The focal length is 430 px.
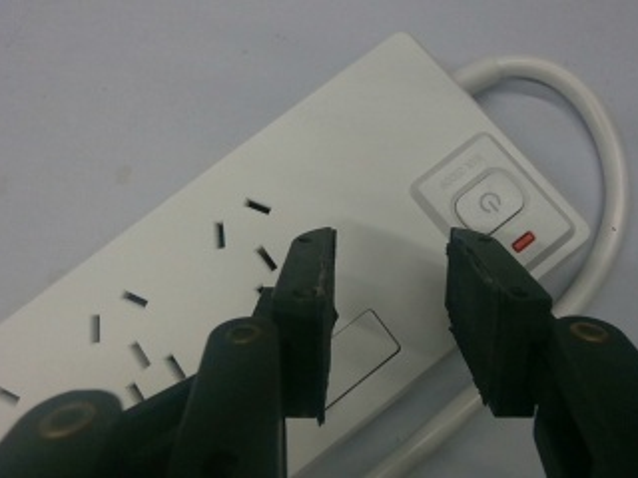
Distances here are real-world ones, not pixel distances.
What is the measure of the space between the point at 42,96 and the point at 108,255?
0.294 feet

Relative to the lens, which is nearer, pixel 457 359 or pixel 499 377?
pixel 499 377

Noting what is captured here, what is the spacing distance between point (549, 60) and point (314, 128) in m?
0.08

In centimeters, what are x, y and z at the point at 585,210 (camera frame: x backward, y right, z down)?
(-13.6, 8.8, -1.0)

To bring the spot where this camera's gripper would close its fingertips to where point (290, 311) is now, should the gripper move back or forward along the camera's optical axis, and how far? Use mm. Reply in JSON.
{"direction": "back", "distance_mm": 40}

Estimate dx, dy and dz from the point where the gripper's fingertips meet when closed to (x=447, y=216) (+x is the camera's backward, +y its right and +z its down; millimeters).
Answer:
(-6, 17, -13)

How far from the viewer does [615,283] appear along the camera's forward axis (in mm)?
130

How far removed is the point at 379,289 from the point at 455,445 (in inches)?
2.21

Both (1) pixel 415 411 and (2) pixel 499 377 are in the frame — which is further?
(1) pixel 415 411

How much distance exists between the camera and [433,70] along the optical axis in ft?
0.42

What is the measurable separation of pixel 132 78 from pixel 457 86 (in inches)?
4.91

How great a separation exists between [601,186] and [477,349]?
3.79 inches

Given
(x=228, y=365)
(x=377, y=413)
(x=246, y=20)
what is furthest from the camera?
(x=246, y=20)

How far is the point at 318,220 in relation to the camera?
0.12 metres

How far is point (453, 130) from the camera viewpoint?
0.404ft

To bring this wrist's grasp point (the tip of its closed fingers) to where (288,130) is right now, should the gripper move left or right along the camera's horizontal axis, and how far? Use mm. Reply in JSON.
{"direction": "left", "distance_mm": 27}

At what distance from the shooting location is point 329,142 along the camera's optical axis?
12.9 cm

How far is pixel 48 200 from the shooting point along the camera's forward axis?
0.17 metres

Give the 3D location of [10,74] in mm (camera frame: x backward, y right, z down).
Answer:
(-184, -123, -66)

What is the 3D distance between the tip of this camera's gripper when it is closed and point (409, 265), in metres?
0.009

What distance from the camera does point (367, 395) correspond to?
11.3cm

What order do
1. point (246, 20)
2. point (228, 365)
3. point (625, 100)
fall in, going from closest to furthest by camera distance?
1. point (228, 365)
2. point (625, 100)
3. point (246, 20)

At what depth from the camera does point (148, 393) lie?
0.404 ft

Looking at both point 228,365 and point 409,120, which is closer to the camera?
point 228,365

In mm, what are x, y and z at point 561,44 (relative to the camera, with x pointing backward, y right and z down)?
(-149, 88, -71)

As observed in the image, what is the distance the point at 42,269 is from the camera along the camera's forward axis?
16.4 cm

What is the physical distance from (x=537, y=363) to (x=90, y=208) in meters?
0.16
